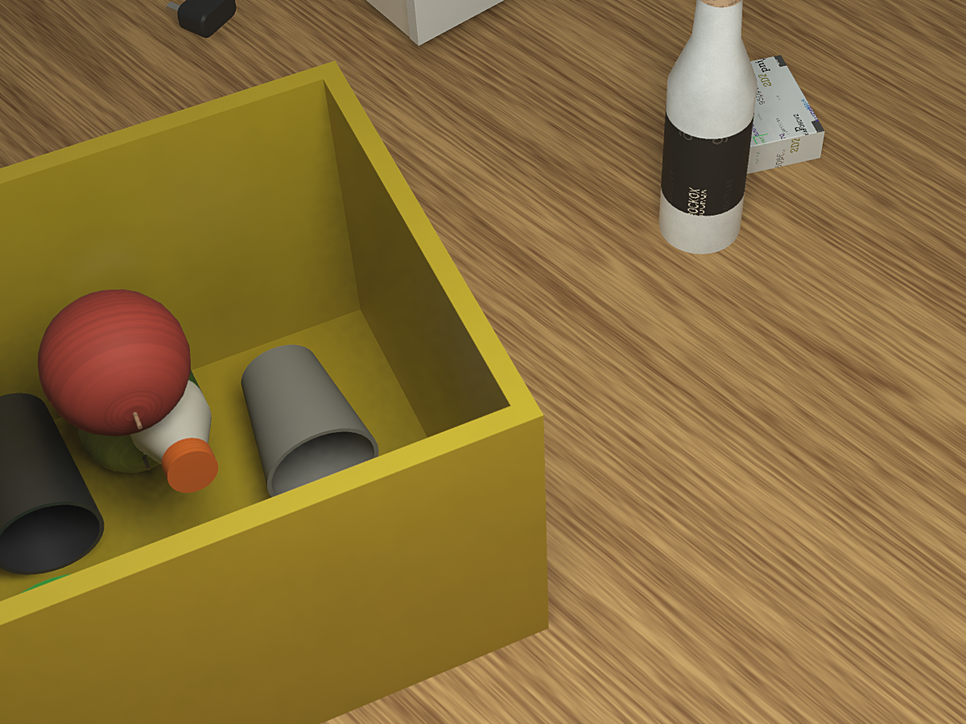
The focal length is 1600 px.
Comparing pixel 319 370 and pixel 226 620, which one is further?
pixel 319 370

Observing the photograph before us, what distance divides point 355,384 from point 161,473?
14.4 cm

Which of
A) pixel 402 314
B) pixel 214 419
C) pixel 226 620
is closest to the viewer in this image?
pixel 226 620

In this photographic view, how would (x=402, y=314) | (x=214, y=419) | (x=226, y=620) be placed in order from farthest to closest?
(x=214, y=419)
(x=402, y=314)
(x=226, y=620)

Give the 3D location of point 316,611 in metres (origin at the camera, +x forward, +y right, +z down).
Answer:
(0.852, -0.089, 0.133)

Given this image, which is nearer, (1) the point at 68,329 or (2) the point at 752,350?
(1) the point at 68,329

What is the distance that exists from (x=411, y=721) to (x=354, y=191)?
12.87 inches

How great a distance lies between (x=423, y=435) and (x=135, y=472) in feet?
0.63

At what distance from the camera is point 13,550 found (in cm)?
100.8

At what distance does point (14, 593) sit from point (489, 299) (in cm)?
38.1

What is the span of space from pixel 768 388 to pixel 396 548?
35.2 centimetres

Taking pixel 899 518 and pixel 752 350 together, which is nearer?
pixel 899 518

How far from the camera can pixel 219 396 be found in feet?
3.60

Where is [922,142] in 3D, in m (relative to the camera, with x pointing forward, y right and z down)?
(1.223, 0.337, -0.168)

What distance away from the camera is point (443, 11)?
1.29 meters

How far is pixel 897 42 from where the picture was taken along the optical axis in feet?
4.25

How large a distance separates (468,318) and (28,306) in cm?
32.1

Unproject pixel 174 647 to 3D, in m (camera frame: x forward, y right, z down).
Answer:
(0.820, -0.158, 0.147)

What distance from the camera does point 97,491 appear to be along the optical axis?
105.2cm

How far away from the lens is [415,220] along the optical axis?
0.89m

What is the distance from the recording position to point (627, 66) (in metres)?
1.29

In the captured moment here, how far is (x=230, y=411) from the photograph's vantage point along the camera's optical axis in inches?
42.87

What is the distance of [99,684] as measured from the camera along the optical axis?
0.82m
